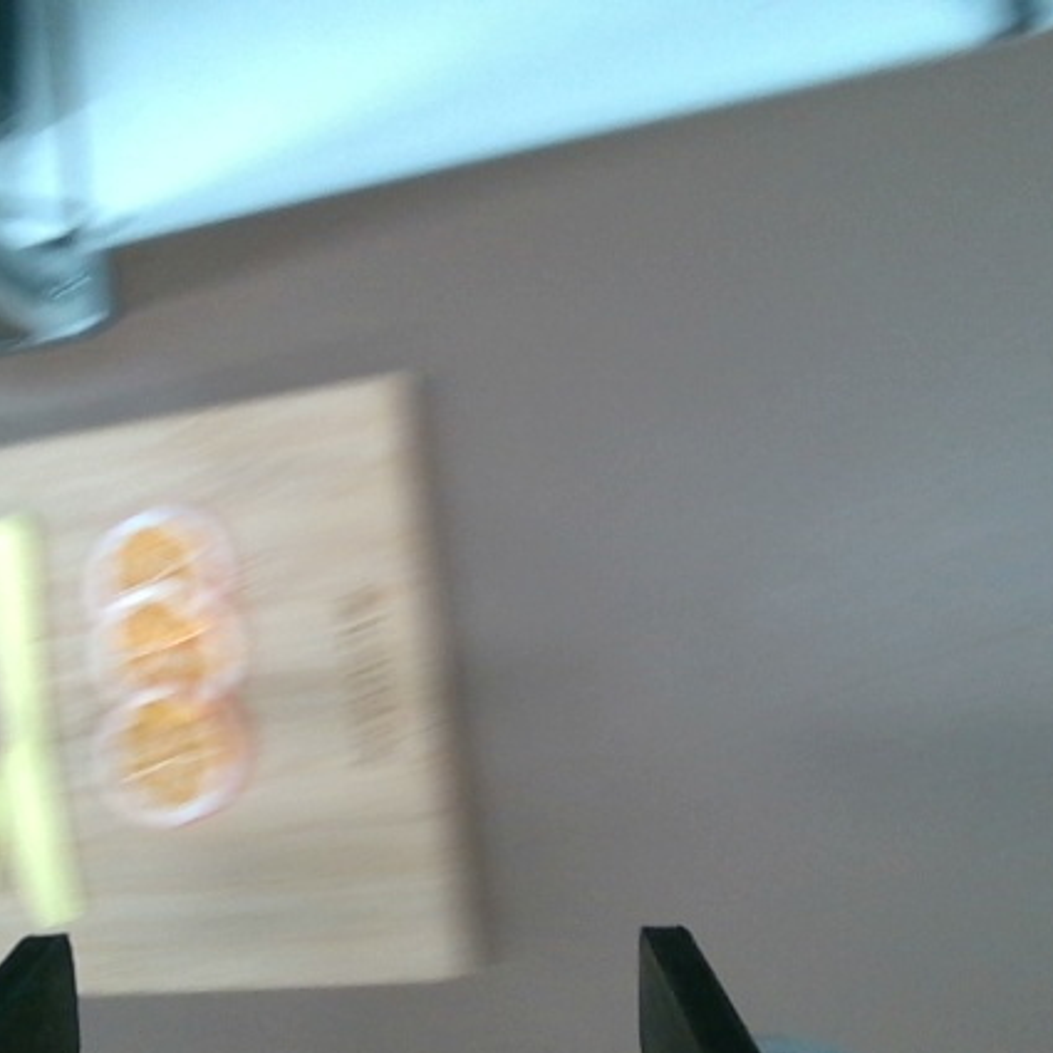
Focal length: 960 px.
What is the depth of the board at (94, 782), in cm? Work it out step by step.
Real size ≈ 23.7 cm
Edge pixels: (60, 436), (116, 991)
Size in pixels = √((116 − 60)² + (991 − 436)²) = 558 px
Distance from the camera = focal length × real size / size in pixels = 960 × 23.7 / 558 = 40.8 cm
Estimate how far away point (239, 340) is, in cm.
41.2
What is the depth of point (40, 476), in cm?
41.2
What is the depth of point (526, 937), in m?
0.377
